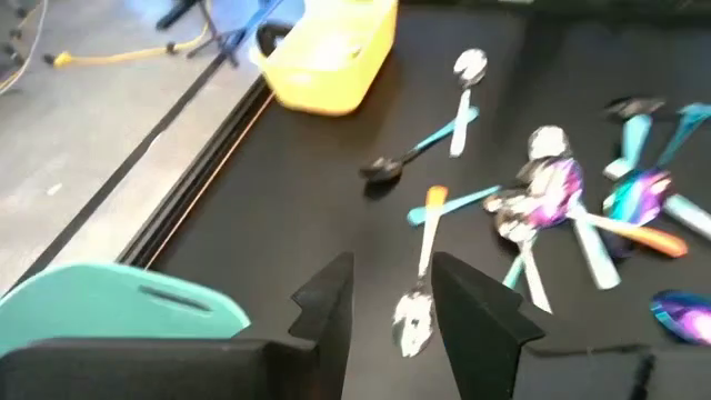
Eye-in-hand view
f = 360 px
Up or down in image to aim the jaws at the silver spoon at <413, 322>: Down
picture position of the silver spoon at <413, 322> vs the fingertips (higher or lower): Lower
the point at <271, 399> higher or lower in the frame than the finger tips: Lower
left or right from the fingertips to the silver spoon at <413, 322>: Right
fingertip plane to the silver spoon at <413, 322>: 16 centimeters
